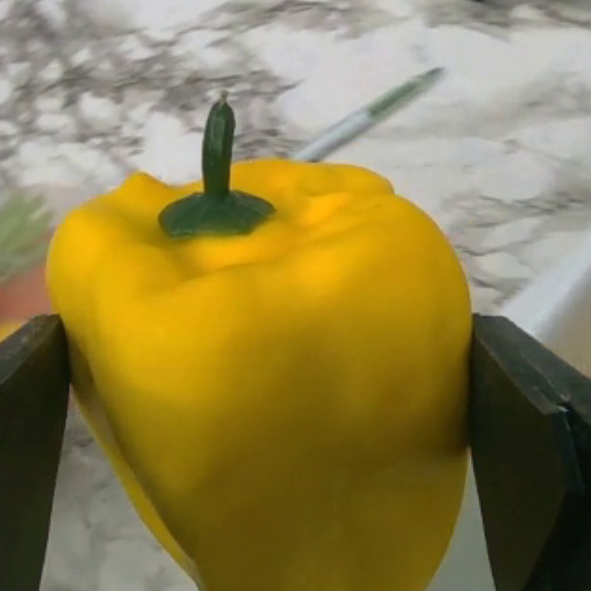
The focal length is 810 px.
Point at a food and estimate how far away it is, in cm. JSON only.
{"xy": [262, 298], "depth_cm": 11.7}
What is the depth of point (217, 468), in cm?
11.6
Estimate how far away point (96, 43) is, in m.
0.54
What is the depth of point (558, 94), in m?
0.41
